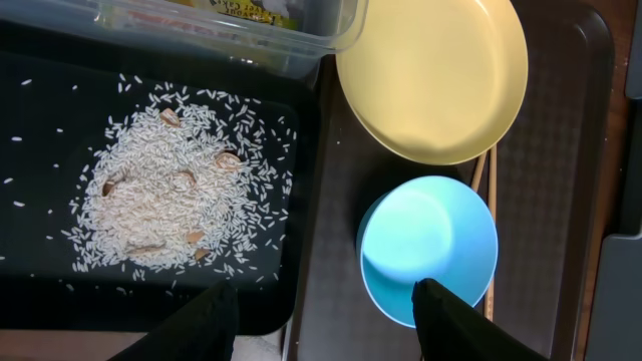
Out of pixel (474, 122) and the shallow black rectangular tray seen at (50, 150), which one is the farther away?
pixel (474, 122)
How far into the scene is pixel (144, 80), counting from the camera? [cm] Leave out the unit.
24.7
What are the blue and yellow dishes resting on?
They are on a dark brown tray.
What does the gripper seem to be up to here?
It seems to be sorting or scooping items, perhaps picking the brownish pieces out of the white grains or moving them into a bowl.
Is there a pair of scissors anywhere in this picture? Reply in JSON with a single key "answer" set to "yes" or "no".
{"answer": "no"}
